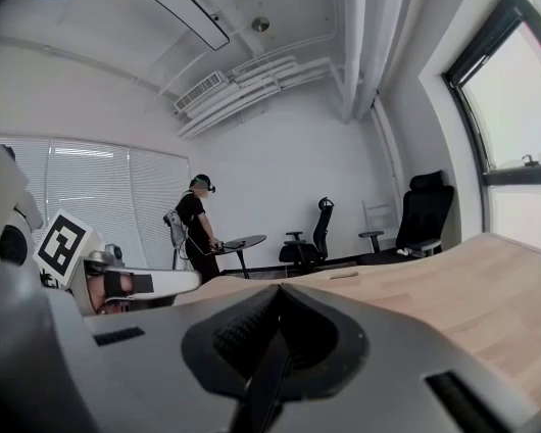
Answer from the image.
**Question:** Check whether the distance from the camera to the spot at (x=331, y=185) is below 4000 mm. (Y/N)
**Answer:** Y

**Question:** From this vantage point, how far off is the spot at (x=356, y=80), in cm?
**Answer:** 93.8 cm

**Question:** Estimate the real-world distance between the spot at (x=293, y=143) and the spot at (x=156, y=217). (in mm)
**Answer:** 2190 mm

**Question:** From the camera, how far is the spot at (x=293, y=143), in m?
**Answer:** 2.050 m

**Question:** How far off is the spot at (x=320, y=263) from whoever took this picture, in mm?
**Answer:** 2032 mm

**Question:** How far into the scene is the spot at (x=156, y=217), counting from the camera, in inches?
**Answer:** 75.0 in

